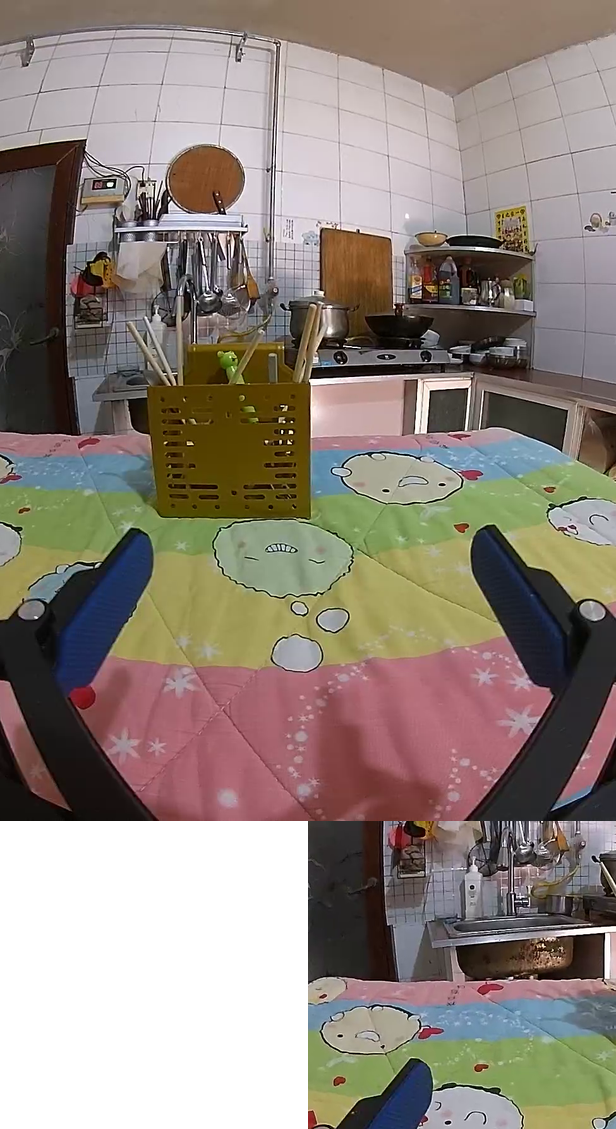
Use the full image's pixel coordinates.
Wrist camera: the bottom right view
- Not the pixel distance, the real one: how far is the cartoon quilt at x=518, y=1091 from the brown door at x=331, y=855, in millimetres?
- about 1610 mm
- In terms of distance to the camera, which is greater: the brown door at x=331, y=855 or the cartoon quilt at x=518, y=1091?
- the brown door
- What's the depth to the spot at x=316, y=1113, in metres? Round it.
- about 0.28 m
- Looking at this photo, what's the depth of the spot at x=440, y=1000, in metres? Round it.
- about 0.54 m
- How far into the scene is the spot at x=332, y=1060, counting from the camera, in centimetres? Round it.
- about 37 cm
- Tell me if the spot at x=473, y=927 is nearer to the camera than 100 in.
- yes
